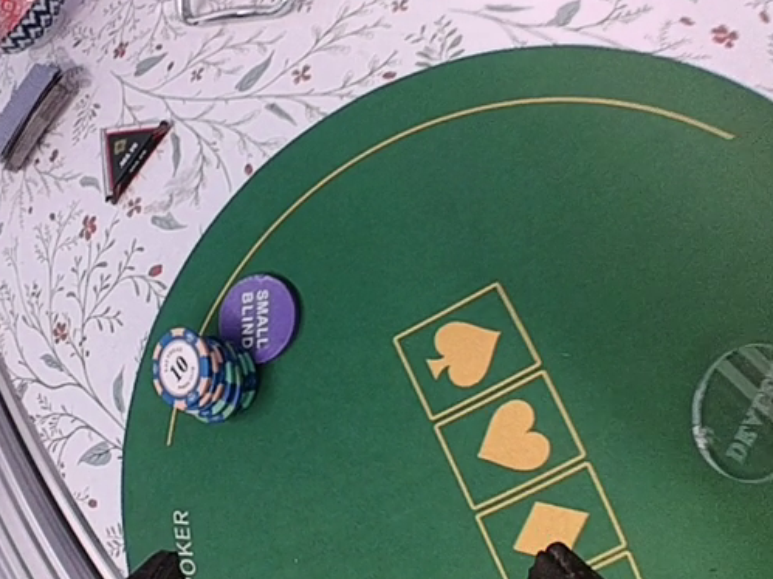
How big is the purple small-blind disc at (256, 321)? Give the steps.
True span ≈ 4.0 cm
Edge pixels: (239, 346), (283, 284)
Span in pixels = sqrt((283 - 239)^2 + (346 - 284)^2) = 76 px
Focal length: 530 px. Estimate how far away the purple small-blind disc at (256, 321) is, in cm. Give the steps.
Distance from the camera = focal length * true span / span in pixels = 530 * 4.0 / 76 = 27.9 cm
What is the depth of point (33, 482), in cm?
33.2
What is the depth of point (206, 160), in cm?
31.4
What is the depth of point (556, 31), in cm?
25.1
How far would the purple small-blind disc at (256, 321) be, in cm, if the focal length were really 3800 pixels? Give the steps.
Distance from the camera = focal length * true span / span in pixels = 3800 * 4.0 / 76 = 200.0 cm
